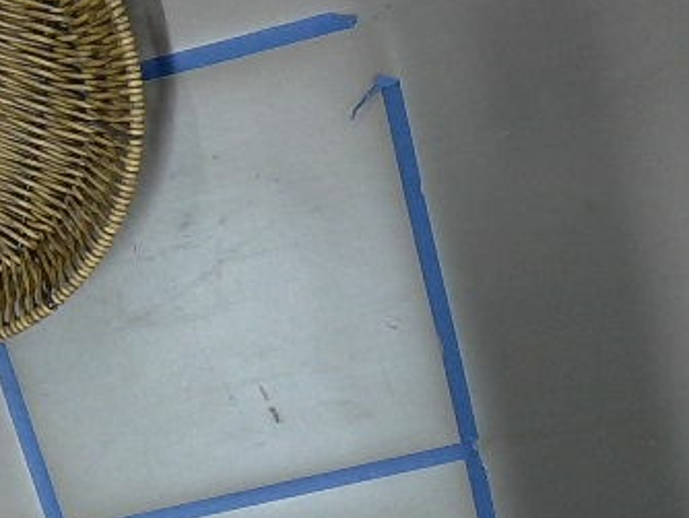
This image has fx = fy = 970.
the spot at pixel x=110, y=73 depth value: 18.9 inches
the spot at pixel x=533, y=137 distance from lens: 19.5 inches
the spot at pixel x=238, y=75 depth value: 19.4 inches
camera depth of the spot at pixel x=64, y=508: 21.8 inches
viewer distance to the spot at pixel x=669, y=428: 20.8 inches
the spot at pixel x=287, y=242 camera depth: 20.2 inches
